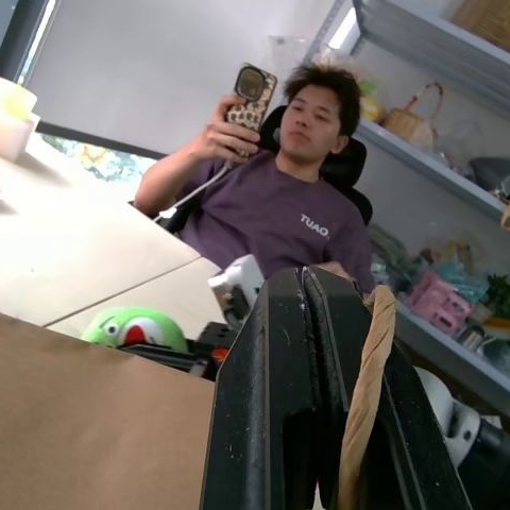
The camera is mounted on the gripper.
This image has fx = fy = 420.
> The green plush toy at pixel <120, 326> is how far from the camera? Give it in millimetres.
It's 321 mm away.
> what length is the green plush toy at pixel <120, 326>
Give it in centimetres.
7.1 cm, roughly.
